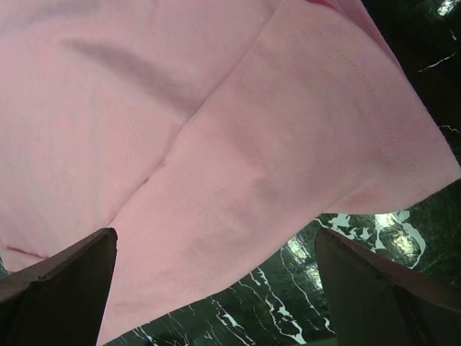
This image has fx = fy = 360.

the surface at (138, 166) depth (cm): 30.7
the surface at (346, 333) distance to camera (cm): 11.2
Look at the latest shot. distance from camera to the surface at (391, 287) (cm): 8.4
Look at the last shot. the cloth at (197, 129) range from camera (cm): 24.7
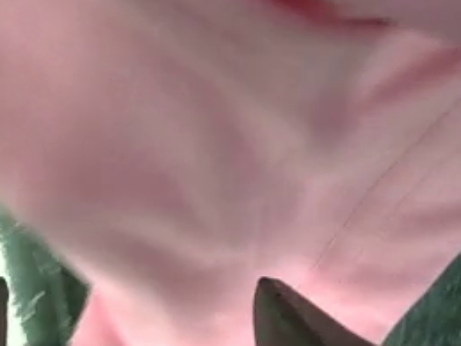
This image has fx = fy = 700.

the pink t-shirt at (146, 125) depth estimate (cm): 11.8
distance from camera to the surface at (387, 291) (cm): 14.4
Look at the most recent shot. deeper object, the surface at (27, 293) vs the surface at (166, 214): surface at (27, 293)
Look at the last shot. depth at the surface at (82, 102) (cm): 11.4
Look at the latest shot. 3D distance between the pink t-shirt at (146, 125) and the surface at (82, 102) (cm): 1.1
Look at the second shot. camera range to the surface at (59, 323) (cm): 19.8
